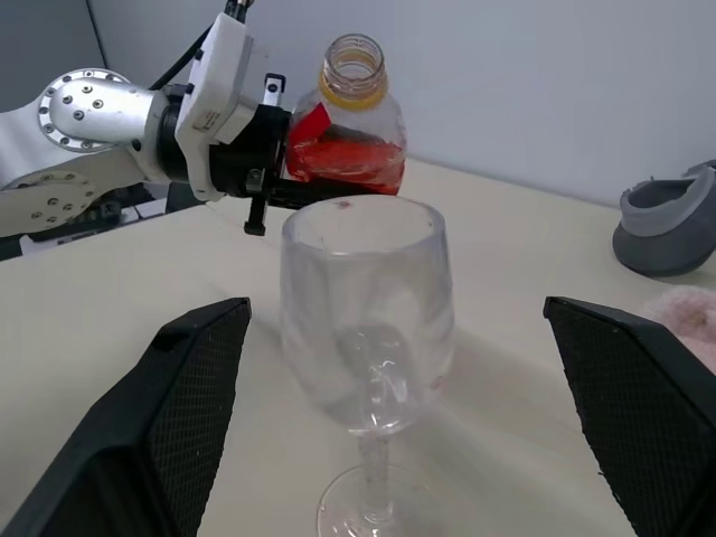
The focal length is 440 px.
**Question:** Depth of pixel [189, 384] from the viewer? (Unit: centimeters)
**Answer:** approx. 7.0 cm

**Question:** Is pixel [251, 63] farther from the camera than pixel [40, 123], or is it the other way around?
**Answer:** pixel [40, 123]

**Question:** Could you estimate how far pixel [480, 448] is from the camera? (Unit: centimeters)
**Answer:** approx. 27.2 cm

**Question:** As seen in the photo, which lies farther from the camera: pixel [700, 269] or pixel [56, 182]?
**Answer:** pixel [700, 269]

